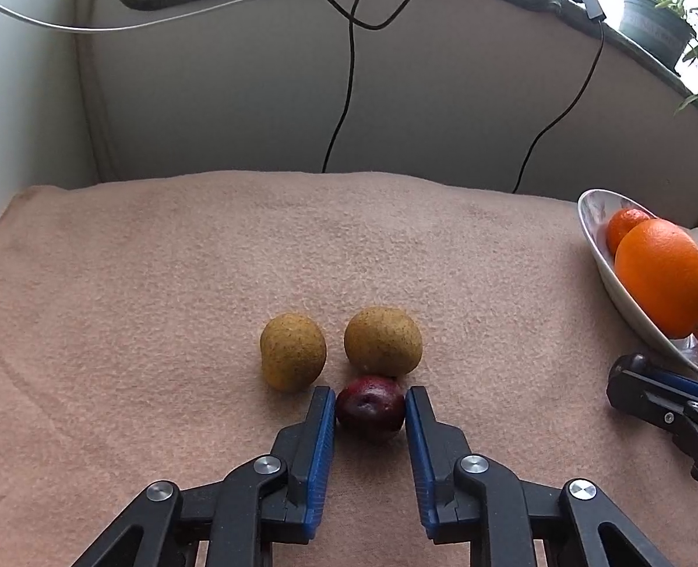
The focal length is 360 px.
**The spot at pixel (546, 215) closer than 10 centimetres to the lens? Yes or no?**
No

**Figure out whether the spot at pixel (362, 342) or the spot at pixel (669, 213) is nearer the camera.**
Closer: the spot at pixel (362, 342)

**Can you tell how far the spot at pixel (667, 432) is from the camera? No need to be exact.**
I'd estimate 12 centimetres.

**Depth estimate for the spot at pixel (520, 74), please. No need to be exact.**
31 centimetres from the camera.

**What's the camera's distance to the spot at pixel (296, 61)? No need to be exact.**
Its depth is about 28 centimetres.

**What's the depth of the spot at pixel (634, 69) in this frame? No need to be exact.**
30 centimetres.

